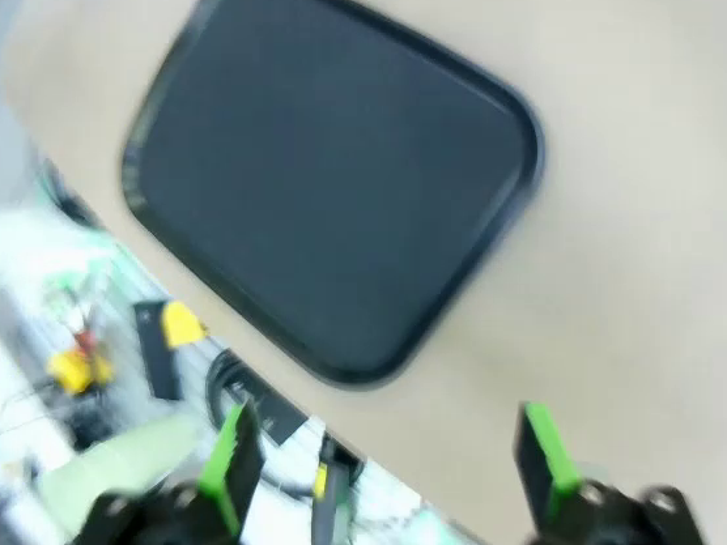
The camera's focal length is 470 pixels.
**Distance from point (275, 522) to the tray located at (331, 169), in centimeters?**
53.2

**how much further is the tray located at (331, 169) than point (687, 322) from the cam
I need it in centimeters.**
7.7

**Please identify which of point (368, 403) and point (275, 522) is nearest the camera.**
point (368, 403)

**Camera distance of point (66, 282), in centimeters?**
64.8

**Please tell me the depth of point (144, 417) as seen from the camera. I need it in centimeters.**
69.1

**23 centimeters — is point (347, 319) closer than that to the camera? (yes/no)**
no

